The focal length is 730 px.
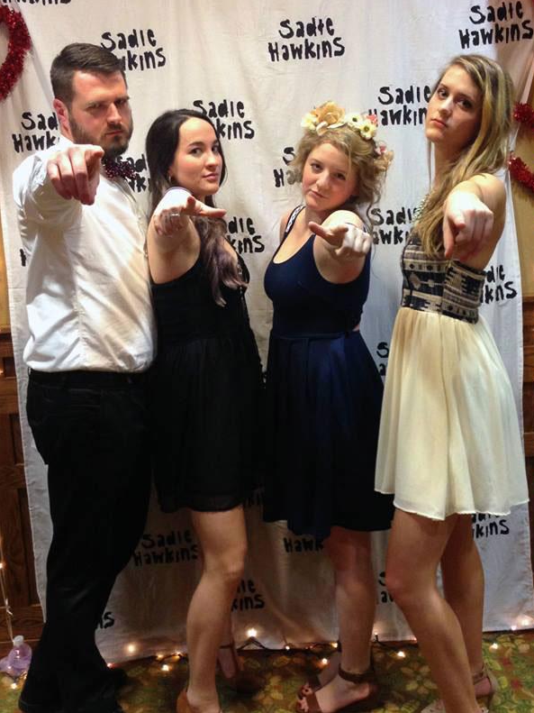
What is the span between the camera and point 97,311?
5.86 feet

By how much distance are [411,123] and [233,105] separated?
0.53 metres

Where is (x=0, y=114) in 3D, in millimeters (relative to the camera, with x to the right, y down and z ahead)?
(-771, -700, 2133)

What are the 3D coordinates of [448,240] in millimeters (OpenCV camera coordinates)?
(366, -233, 1481)

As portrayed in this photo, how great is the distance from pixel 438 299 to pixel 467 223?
30cm

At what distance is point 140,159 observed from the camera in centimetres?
219

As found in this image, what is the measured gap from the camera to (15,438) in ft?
7.61

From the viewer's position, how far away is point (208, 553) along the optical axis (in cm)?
191

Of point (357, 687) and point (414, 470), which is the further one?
point (357, 687)

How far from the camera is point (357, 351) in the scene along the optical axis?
194 centimetres

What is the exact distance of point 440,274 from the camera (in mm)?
1708

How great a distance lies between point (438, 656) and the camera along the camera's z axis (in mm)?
1747

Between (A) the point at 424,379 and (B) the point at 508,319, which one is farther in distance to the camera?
(B) the point at 508,319

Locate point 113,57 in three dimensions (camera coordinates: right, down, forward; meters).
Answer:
(-0.37, -0.72, 1.79)

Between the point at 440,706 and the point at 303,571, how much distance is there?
0.58 metres

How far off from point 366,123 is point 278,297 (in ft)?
1.58

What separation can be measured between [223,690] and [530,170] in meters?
1.84

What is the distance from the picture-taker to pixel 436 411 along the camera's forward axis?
5.54 feet

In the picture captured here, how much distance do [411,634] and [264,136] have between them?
5.44ft

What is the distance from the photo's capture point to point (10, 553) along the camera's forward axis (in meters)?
2.38

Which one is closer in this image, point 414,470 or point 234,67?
point 414,470
